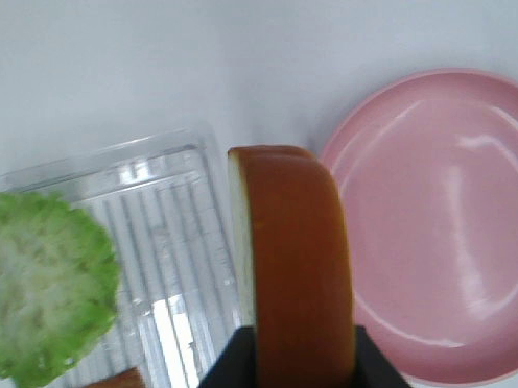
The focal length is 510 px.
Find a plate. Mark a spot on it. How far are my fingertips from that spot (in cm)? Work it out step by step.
Where the fingertips would meet: pixel (296, 362), depth ≈ 12.1 cm
Plate: pixel (467, 182), depth ≈ 37.2 cm
Forward = object depth − fingertip depth = 37.2 − 12.1 = 25.1 cm
Right of the fingertips ≈ 12.3 cm
Down from the fingertips ≈ -6.5 cm
Distance = √(forward² + right² + down²) = √(25.1² + 12.3² + (-6.5)²) = 28.7 cm
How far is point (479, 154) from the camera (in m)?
0.37
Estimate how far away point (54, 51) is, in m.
0.35
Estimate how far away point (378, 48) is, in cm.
37.2
